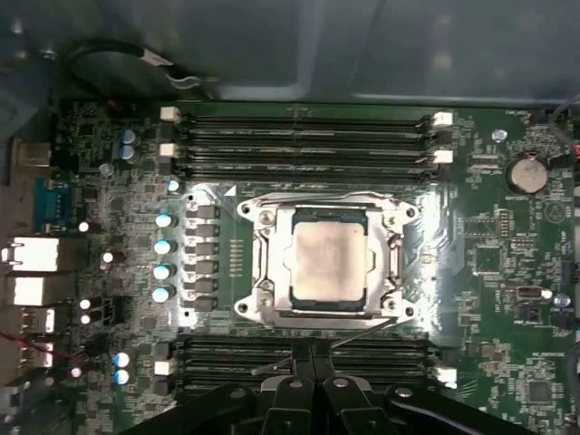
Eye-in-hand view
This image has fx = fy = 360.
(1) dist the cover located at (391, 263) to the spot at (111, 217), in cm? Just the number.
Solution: 16.1
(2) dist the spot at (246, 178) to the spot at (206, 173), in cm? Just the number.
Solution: 2.3
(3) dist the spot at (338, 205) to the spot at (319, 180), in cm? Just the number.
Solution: 1.8
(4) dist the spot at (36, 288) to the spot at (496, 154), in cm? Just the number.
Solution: 25.8
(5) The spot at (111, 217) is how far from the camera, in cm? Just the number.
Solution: 20.6
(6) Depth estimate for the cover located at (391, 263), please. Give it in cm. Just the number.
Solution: 19.9
